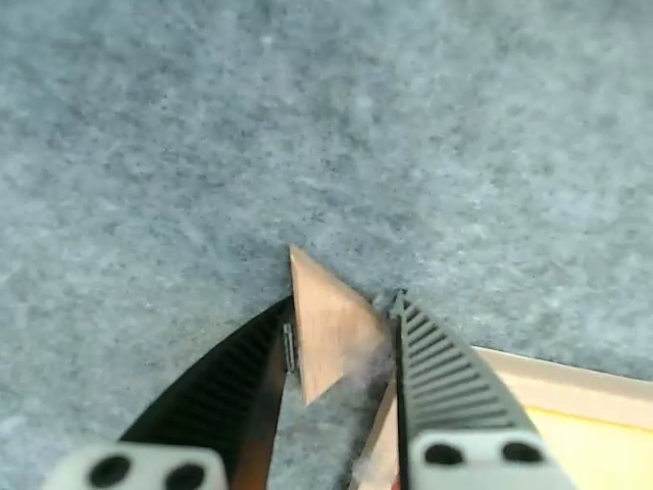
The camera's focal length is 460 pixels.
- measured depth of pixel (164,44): 8.4 cm
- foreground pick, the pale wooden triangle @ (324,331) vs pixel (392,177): pixel (392,177)
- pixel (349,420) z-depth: 13.4 cm
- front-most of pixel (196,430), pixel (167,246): pixel (196,430)
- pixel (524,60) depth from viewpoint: 8.1 cm
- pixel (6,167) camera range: 10.0 cm
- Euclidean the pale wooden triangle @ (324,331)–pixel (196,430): 4.0 cm
